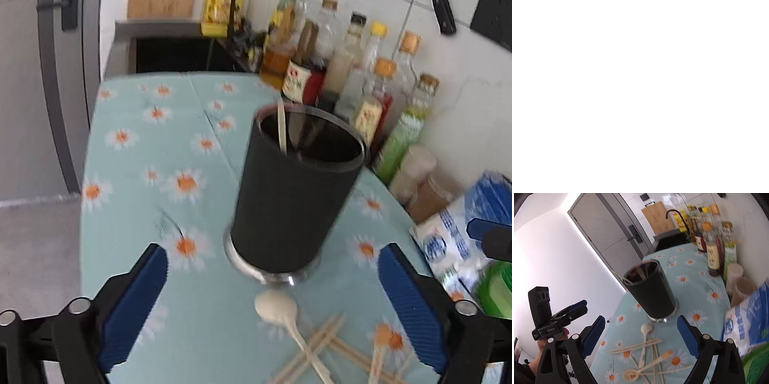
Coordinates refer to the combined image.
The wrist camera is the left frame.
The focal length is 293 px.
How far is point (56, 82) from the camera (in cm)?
91.2
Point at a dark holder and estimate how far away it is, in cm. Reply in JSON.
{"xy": [298, 198], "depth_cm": 23.3}
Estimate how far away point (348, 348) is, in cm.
25.5
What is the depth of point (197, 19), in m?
1.01
